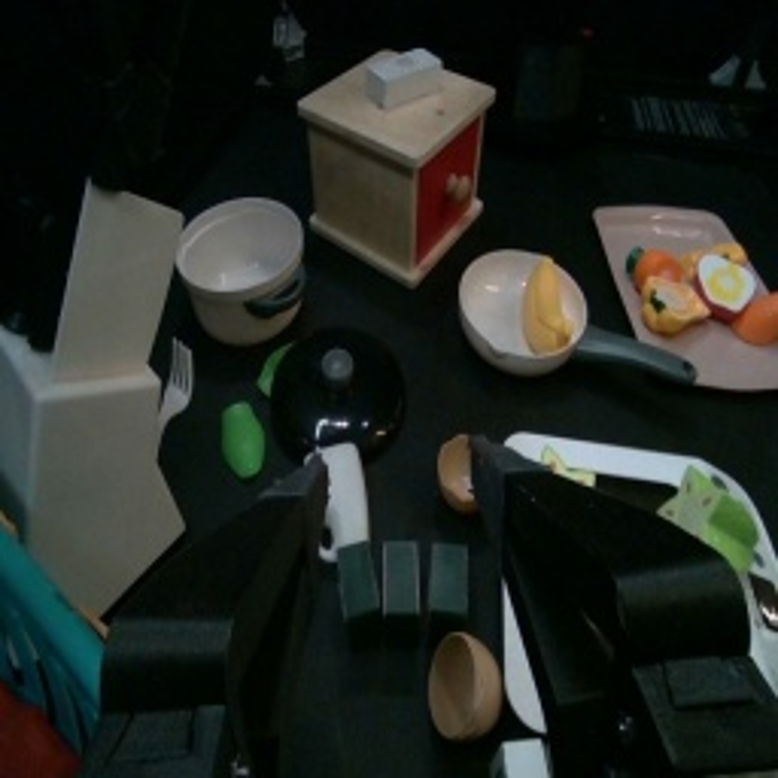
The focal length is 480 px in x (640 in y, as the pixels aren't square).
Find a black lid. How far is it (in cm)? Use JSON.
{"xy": [341, 390], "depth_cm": 36.0}
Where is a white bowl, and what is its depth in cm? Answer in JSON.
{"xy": [244, 259], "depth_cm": 46.5}
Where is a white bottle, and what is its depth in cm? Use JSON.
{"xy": [344, 487], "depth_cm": 31.5}
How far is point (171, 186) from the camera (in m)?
0.55
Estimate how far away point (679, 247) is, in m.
0.52
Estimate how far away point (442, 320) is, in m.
0.45
